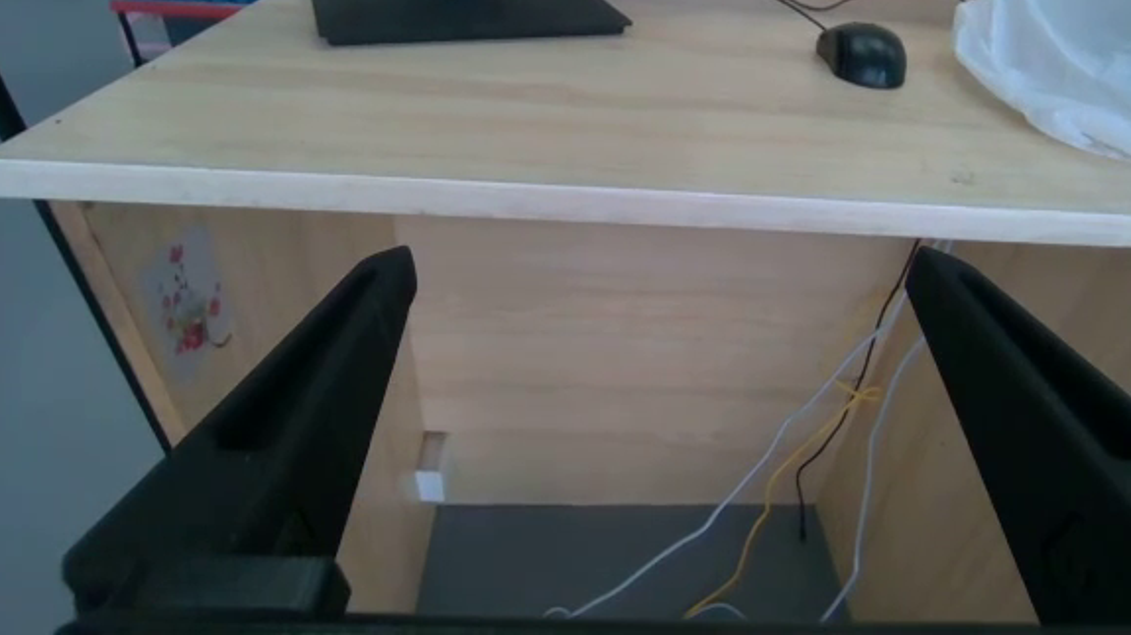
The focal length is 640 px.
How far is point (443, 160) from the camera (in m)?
0.301
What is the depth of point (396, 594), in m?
0.961
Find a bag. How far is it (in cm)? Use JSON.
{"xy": [1102, 42], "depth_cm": 37.5}
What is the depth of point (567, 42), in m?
0.469
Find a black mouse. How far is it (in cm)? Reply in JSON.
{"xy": [858, 46], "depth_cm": 44.8}
